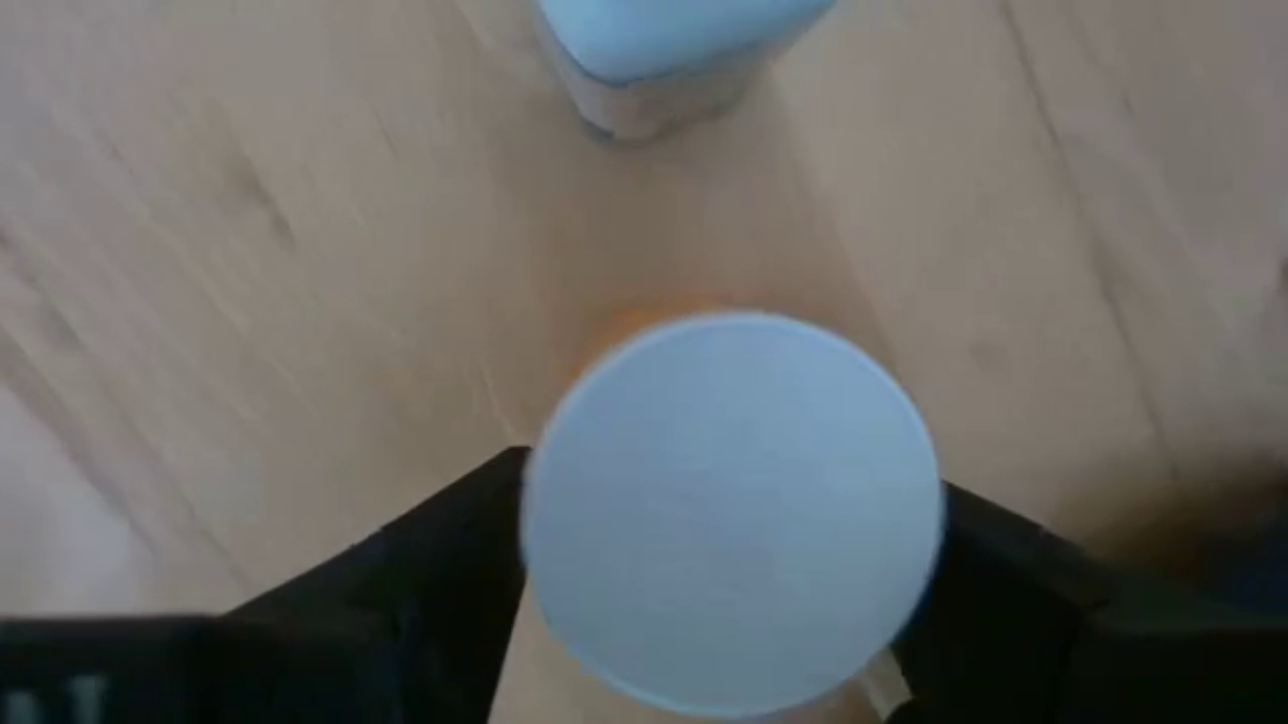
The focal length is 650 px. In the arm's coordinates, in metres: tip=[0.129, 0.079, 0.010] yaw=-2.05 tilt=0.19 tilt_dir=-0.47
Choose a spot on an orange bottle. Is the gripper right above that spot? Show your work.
Orange bottle: pixel (735, 511)
Spot straight below the gripper: (704, 467)
Offset right in the picture ~ 0.001 m
Offset up in the picture ~ 0.007 m (as if seen from straight overhead; perspective puts the point's pixel below the landing spot)
Picture right, in the arm's axes = (cos(yaw), sin(yaw)) = (cos(-2.05), sin(-2.05)) = (-0.461, -0.887)
Picture up, in the arm's axes = (-sin(yaw), cos(yaw)) = (0.887, -0.461)
Move = offset right * picture right + offset up * picture up = 0.001 * (-0.461, -0.887) + 0.007 * (0.887, -0.461) = (0.006, -0.004) m
Goal = tip + move = (0.129, 0.079) + (0.006, -0.004) = (0.135, 0.075) m
Distance to move = sqrt(0.006**2 + (-0.004)**2) = 0.007 m
Lined up (within 0.02 m)? 0.007 < 0.02, so yes
